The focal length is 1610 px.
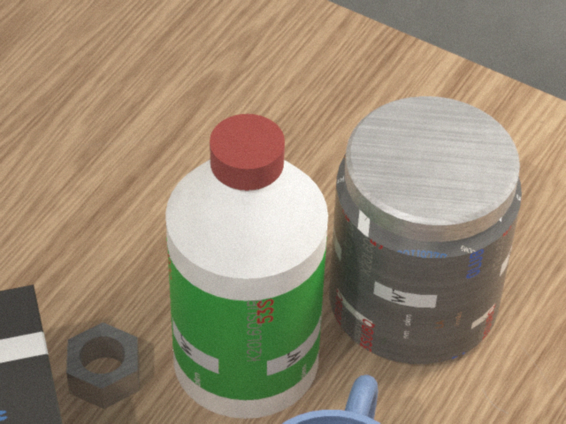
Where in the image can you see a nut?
(96,348)

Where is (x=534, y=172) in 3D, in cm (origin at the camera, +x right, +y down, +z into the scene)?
(13.0, -2.0, 83.6)

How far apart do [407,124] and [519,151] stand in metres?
0.15

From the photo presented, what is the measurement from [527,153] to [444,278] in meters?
0.17

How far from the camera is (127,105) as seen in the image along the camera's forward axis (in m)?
0.86

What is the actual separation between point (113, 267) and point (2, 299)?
111 millimetres

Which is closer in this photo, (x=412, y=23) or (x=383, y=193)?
(x=383, y=193)

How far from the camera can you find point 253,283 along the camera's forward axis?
659 millimetres

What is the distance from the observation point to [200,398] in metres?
0.73

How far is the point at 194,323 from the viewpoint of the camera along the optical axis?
69.3 cm

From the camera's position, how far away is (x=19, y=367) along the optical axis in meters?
0.66

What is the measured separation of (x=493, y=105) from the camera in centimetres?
86.6

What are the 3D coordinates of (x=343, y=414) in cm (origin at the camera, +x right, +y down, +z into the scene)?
(2.4, 8.1, 64.6)

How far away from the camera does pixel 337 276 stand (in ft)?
2.44

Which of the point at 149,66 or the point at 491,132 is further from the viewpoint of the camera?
the point at 149,66

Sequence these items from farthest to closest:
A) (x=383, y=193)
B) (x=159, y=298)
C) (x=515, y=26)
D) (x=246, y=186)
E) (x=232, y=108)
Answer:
(x=515, y=26), (x=232, y=108), (x=159, y=298), (x=383, y=193), (x=246, y=186)

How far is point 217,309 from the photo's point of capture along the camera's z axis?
67.5 centimetres

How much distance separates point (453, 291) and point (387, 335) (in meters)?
0.04
